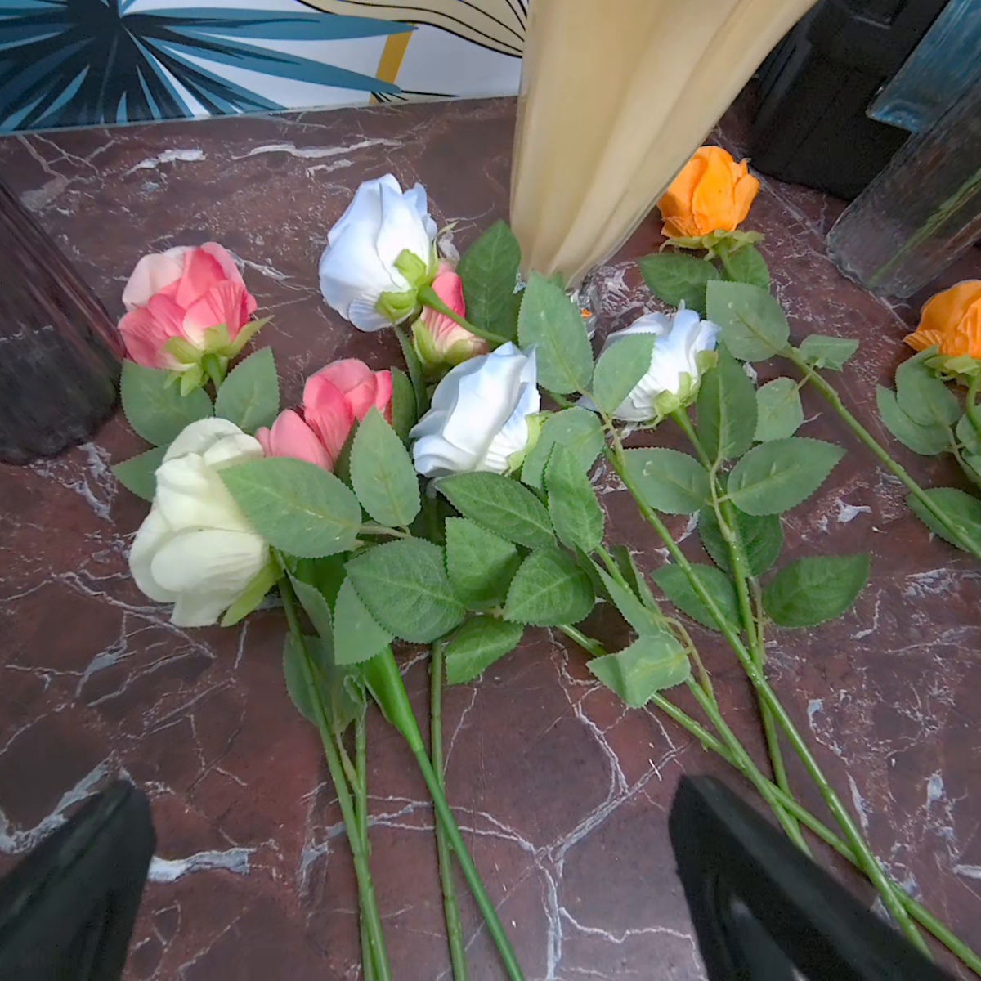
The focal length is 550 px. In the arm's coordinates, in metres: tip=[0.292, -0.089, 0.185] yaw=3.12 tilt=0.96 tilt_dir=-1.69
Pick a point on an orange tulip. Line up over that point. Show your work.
Orange tulip: at (703, 206)
Spot straight below the gripper: (362, 800)
Offset right in the picture ≈ 0.228 m
Offset up in the picture ≈ 0.347 m
Picture right, in the arm's axes = (cos(yaw), sin(yaw)) = (cos(3.12), sin(3.12)) = (-1.000, 0.022)
Picture up, in the arm's axes = (-sin(yaw), cos(yaw)) = (-0.022, -1.000)
Move = offset right × picture right + offset up × picture up = 0.228 × (-1.000, 0.022) + 0.347 × (-0.022, -1.000) = (-0.236, -0.342) m
New position = tip + move = (0.292, -0.089) + (-0.236, -0.342) = (0.056, -0.431) m
Distance to move = √((-0.236)² + (-0.342)²) = 0.416 m
Already lined up (within 0.02 m)? 0.416 ≥ 0.02, so no
